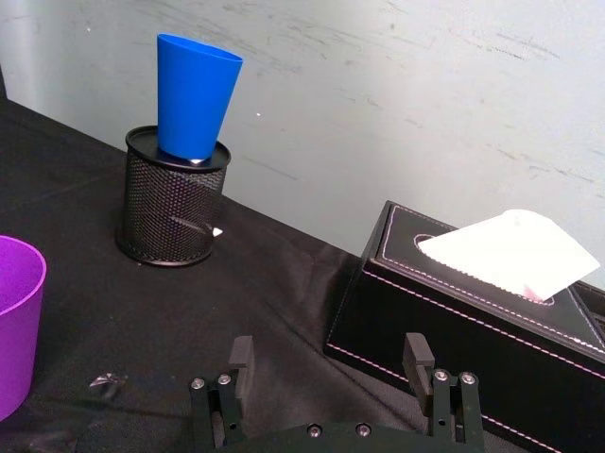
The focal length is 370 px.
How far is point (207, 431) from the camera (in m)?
0.121
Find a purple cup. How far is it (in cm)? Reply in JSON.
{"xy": [22, 261], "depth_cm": 18.5}
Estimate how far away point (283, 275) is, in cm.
36.3
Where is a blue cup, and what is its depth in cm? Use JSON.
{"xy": [198, 73], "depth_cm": 25.6}
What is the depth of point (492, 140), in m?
0.577
